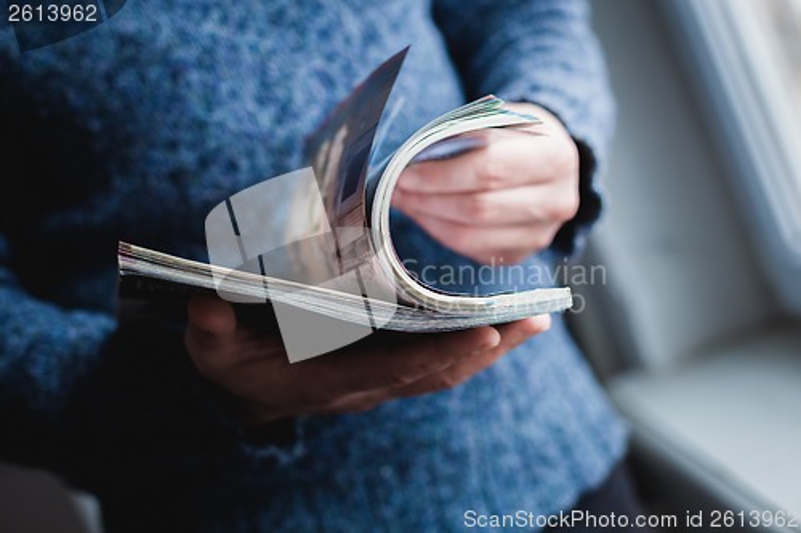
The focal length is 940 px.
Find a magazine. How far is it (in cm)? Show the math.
Location: (340, 229)
Edges: (122, 277), (535, 120)
Size in pixels = √((535 - 122)² + (277 - 120)²) = 442 px
True size ≈ 21.0 cm
Distance = focal length × true size / size in pixels = 940 × 21.0 / 442 = 44.7 cm
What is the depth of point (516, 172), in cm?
50.4
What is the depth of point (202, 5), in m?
0.537
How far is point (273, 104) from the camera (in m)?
0.548
